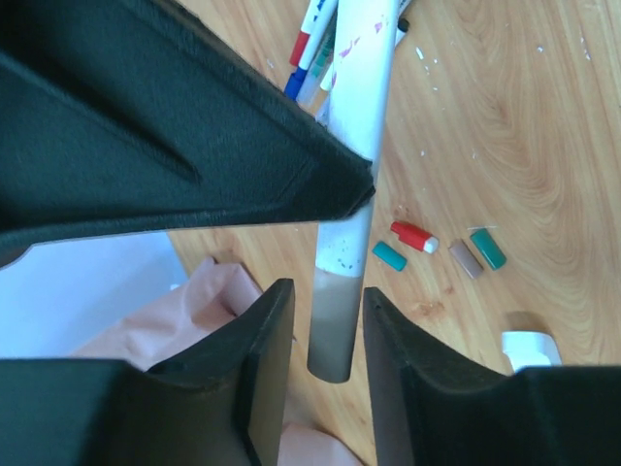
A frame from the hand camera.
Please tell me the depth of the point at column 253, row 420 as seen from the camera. 71 millimeters.
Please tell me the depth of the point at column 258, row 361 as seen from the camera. 77 millimeters.
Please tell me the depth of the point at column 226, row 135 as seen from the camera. 84 millimeters.
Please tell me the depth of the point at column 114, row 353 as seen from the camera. 445 millimeters.
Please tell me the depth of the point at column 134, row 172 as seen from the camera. 88 millimeters.
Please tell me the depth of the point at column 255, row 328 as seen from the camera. 97 millimeters.
